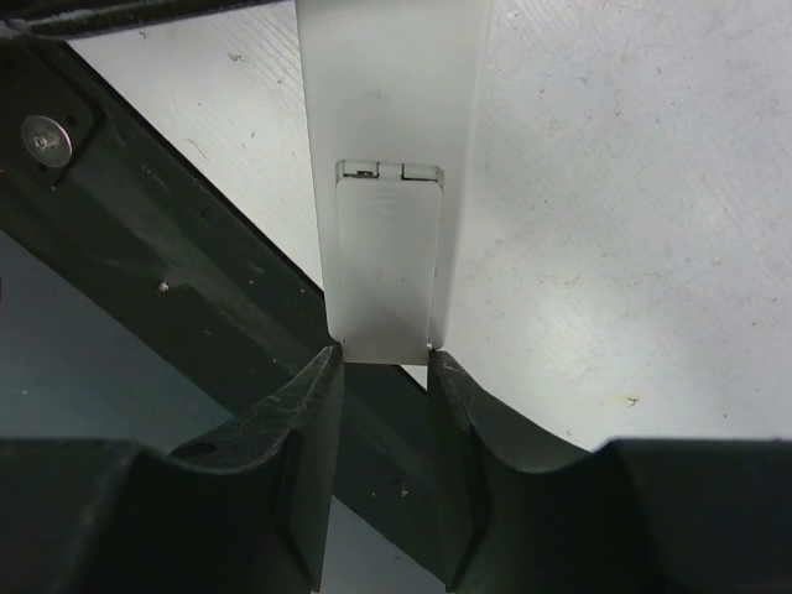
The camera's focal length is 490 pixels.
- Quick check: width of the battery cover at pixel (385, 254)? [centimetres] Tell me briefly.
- I'd estimate 2.7 centimetres.
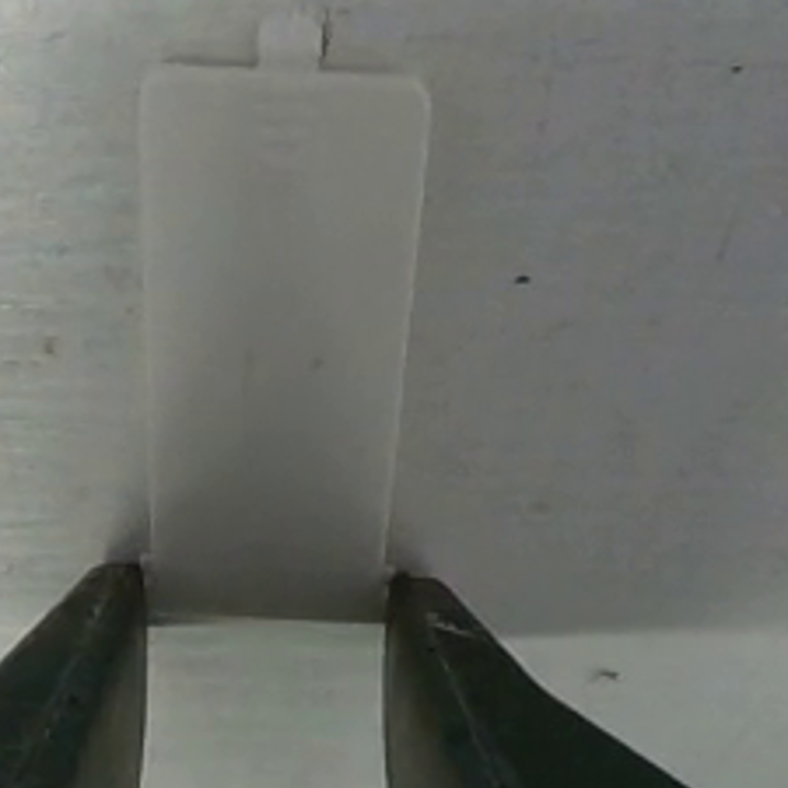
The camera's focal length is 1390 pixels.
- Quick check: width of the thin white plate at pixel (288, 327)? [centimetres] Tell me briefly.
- I'd estimate 2.5 centimetres.
